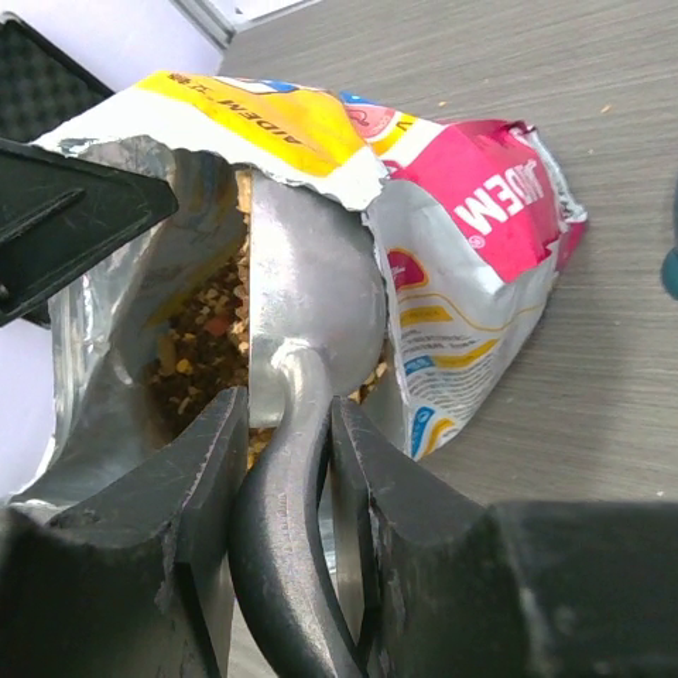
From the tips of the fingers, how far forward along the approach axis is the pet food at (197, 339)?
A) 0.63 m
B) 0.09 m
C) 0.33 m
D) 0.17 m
D) 0.17 m
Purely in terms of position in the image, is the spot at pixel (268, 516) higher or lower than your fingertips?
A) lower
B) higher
A) lower
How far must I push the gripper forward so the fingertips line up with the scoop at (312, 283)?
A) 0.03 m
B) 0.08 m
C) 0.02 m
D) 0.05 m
A) 0.03 m
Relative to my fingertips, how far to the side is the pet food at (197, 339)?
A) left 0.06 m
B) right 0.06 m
A) left 0.06 m
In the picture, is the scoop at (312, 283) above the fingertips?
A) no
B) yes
B) yes
